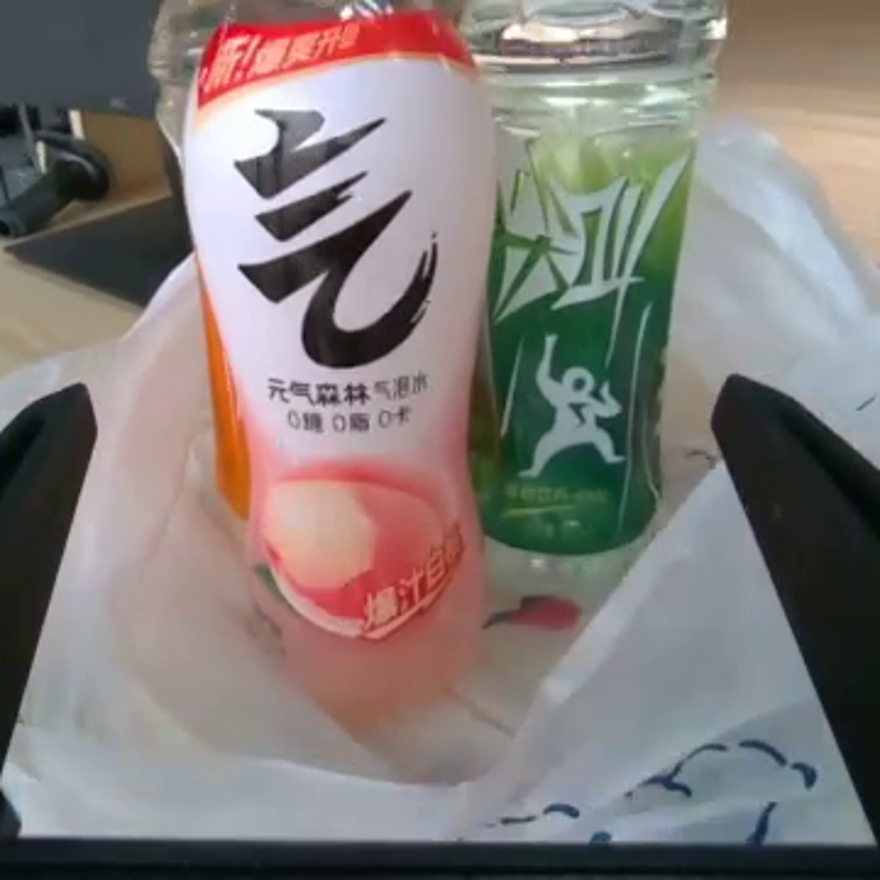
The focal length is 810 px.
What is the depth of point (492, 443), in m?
0.246
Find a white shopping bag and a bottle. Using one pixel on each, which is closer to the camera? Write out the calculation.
White shopping bag: at (656, 744), depth: about 17.7 cm
Bottle: at (341, 196), depth: about 14.1 cm
Compare the depths: 14.1 < 17.7
Closer: bottle
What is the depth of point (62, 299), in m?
0.551
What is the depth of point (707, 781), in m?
0.174
